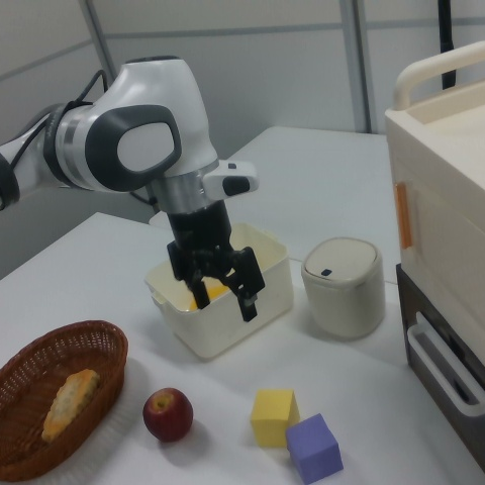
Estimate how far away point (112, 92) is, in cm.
66.3
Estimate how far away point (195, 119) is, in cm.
70.4
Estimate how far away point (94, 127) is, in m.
0.629
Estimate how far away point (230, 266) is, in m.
0.795
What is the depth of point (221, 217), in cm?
76.5
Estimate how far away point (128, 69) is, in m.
0.674
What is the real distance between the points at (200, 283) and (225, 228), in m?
0.122
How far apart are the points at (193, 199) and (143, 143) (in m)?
0.107
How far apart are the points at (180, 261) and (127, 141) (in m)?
0.252
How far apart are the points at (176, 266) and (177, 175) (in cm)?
17.5
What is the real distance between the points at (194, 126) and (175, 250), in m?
0.199
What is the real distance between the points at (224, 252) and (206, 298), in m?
0.123
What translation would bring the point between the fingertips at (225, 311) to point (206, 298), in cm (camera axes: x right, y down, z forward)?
-2.9, -1.5, 3.0
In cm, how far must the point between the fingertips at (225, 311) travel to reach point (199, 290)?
5.0
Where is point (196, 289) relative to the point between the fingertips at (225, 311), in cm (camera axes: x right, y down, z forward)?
-4.1, -2.9, 1.4
